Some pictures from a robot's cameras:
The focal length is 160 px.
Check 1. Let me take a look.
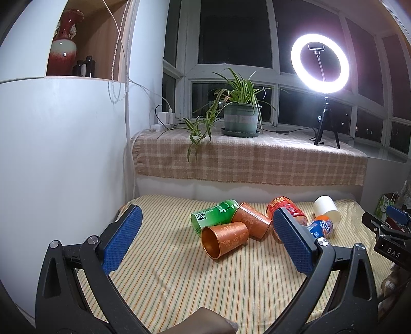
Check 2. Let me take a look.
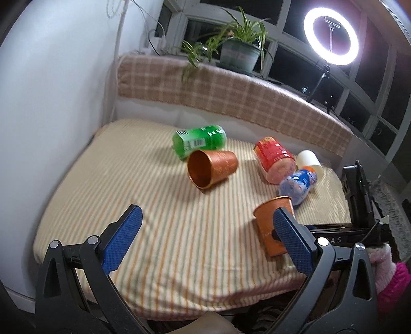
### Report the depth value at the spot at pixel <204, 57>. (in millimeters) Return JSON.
{"result_mm": 349}

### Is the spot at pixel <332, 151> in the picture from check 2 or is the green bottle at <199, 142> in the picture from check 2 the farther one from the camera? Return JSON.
{"result": "spot at pixel <332, 151> in the picture from check 2"}

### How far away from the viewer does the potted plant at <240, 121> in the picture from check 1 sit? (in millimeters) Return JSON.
{"result_mm": 535}

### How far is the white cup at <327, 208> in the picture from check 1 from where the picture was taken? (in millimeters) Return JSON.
{"result_mm": 324}

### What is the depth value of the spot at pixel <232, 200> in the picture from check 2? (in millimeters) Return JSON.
{"result_mm": 294}

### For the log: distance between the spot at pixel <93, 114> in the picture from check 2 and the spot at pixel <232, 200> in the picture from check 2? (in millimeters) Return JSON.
{"result_mm": 433}

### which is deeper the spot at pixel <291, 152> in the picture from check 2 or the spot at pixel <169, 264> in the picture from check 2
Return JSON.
{"result": "spot at pixel <291, 152> in the picture from check 2"}

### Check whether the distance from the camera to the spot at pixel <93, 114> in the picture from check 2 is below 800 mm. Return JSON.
{"result": true}

